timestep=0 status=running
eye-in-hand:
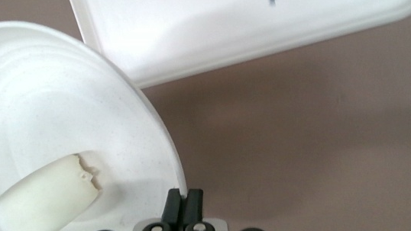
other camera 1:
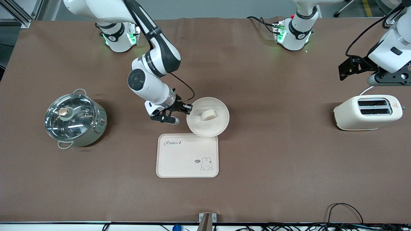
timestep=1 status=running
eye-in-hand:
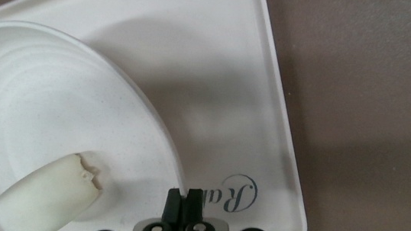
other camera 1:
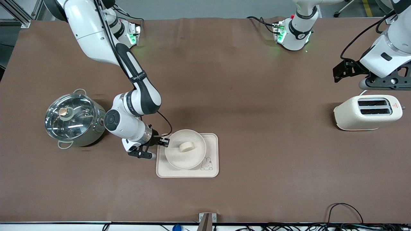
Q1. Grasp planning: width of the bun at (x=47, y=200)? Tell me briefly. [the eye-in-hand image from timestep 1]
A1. It's about 36mm across.

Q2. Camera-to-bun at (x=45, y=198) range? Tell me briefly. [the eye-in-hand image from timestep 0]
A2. About 167mm.

